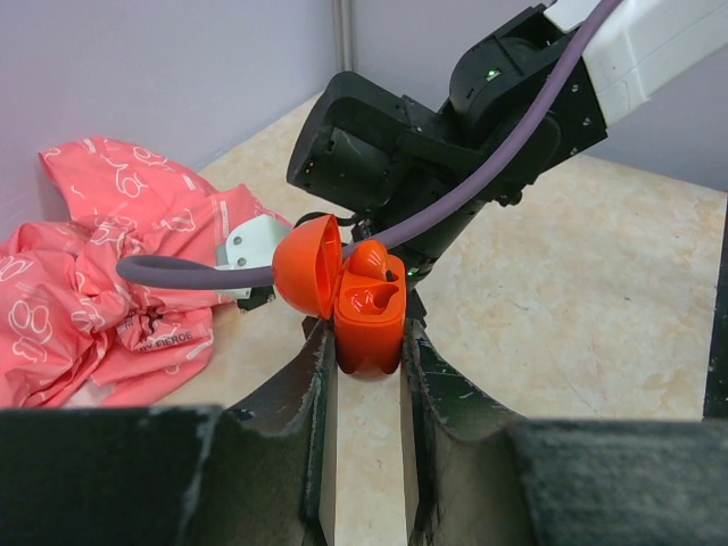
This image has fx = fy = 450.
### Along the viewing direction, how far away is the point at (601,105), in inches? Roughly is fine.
9 inches

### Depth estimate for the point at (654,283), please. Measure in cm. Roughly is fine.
51 centimeters

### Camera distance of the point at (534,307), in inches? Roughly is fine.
19 inches

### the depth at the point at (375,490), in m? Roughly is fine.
0.36 meters

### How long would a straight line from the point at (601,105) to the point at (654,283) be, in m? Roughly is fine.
0.38 meters

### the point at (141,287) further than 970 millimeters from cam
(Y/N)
N

